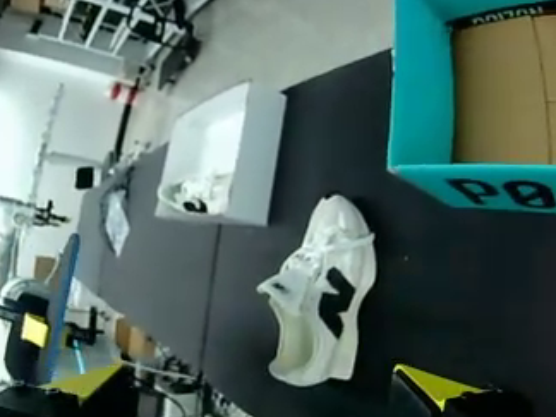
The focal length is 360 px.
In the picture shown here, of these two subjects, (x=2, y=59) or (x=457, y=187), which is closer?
(x=457, y=187)

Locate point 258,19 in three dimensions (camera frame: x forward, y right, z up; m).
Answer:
(2.640, -0.144, 1.521)

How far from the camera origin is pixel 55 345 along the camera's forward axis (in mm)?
257

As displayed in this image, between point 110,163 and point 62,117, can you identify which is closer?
point 110,163

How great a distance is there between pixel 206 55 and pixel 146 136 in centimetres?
140.9

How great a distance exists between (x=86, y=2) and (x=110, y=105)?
1542 millimetres

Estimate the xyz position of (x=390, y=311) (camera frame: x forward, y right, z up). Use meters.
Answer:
(0.479, 0.159, -0.142)

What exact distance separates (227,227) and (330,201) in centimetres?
37.5

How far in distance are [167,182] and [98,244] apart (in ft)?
4.063

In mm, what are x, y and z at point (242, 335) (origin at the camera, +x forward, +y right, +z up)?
(727, -73, -265)

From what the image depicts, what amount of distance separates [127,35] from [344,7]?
374.5cm

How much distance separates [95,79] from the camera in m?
4.419

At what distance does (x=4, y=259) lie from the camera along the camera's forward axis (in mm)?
1350

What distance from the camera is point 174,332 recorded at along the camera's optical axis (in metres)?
0.973

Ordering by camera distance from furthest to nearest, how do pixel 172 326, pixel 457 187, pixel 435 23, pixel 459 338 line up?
pixel 172 326 → pixel 435 23 → pixel 459 338 → pixel 457 187

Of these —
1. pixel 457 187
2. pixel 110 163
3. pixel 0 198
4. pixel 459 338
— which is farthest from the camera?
pixel 110 163

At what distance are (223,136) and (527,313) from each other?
2.636 ft

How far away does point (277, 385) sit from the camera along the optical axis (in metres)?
0.617

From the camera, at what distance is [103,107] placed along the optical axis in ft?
14.787

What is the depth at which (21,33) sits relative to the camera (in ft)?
12.184

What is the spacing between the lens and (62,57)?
4094mm

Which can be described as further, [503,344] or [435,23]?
[435,23]

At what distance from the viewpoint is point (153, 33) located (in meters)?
3.743
